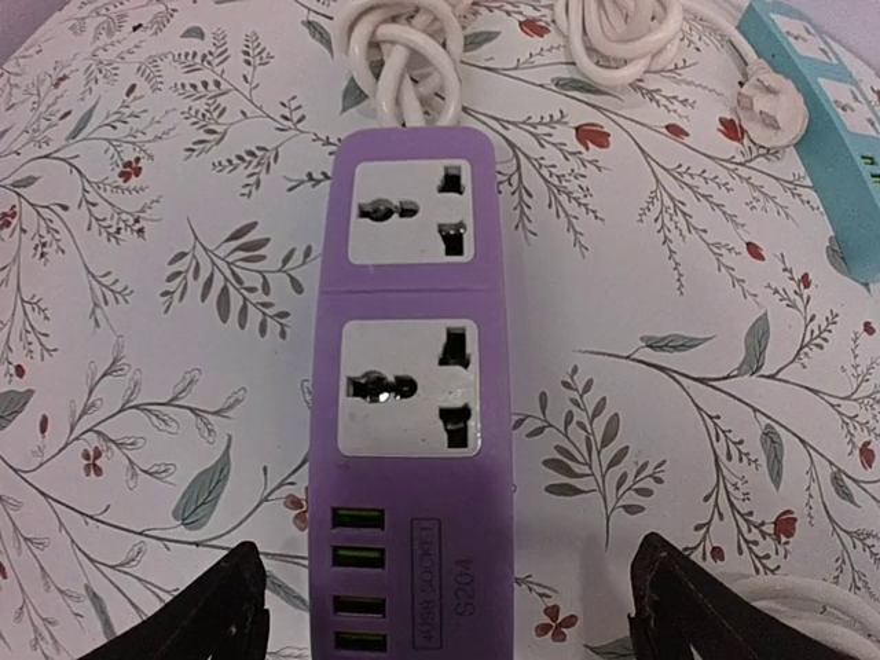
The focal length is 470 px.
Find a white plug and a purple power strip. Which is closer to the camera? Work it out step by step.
White plug: at (774, 116), depth ≈ 15.4 cm
Purple power strip: at (442, 539), depth ≈ 10.0 cm
Compare the depths: 10.0 < 15.4
Closer: purple power strip
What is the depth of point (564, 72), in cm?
18.4
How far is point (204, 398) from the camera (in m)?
0.14
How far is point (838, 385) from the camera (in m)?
0.14
